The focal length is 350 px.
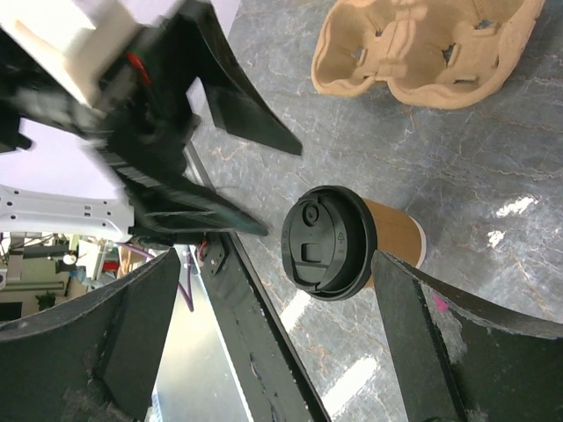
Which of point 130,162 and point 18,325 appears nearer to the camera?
point 18,325

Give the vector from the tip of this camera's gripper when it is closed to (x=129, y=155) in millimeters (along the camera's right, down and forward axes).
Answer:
(-76, -50, 29)

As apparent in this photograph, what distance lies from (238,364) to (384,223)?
0.38 metres

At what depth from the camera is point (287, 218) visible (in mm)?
281

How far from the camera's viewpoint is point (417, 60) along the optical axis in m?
0.29

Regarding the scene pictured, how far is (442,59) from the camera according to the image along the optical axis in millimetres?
296

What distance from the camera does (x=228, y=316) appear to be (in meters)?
0.56

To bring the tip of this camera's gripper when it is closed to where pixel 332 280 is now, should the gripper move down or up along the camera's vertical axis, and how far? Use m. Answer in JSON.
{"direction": "down", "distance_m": 0.027}

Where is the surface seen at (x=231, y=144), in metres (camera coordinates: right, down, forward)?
(-0.086, -0.120, 0.616)

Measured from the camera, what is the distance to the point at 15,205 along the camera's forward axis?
17.43 inches

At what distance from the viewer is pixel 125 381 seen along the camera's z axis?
0.10 metres

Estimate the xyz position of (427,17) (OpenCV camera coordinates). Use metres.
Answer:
(0.123, -0.162, 0.282)

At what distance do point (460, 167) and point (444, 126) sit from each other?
0.135 ft

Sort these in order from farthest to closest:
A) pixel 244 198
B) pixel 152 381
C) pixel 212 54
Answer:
pixel 244 198, pixel 212 54, pixel 152 381

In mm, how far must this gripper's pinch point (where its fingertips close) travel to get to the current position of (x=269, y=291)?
345

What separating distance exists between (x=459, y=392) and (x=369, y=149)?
0.31m

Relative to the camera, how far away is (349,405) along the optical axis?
351 mm

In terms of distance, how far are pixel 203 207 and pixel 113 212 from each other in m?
0.36

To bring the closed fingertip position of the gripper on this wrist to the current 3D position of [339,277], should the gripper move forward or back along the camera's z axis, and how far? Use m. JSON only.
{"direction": "forward", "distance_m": 0.088}

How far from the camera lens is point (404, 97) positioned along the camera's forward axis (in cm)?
28.2

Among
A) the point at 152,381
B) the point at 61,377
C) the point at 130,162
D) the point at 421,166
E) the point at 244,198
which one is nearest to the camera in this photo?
the point at 61,377

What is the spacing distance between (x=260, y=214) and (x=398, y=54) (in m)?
0.29

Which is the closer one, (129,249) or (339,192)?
(339,192)

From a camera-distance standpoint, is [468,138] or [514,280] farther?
[468,138]

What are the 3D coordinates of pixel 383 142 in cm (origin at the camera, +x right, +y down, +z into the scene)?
(10.5, -7.0, 34.9)

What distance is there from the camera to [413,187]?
0.32 meters

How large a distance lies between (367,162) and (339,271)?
167 mm
